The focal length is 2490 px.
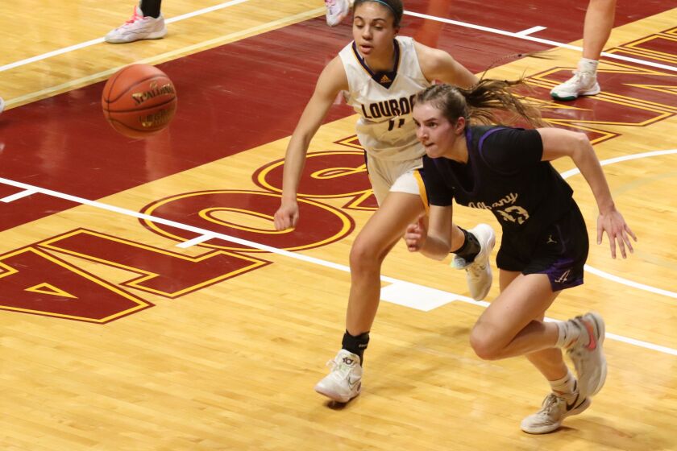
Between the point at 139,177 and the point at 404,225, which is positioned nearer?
the point at 404,225

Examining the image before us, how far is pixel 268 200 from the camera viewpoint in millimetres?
14587

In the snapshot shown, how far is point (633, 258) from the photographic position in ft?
43.5

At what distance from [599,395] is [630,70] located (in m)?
8.36

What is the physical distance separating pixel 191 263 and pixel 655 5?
9.46 metres

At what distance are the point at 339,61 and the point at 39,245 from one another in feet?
10.8

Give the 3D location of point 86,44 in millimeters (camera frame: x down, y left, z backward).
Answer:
(-1438, 2002, -19775)

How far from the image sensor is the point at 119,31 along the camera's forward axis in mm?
19734

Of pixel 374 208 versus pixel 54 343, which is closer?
pixel 54 343

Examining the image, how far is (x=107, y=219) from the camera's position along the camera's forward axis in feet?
46.1

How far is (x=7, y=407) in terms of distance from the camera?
10383 mm

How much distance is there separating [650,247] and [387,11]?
11.8 feet

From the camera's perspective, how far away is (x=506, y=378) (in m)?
10.9

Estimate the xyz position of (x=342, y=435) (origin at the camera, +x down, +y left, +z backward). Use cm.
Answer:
(85, -2, -1008)

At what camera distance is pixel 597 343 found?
1006cm

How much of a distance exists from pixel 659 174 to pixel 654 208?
0.91 meters

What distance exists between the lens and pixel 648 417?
1034 centimetres

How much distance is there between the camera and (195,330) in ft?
38.5

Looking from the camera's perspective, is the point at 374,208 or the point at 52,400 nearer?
the point at 52,400

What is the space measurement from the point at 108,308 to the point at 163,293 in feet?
1.34

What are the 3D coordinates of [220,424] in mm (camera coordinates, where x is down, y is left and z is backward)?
(818, 484, -10200)
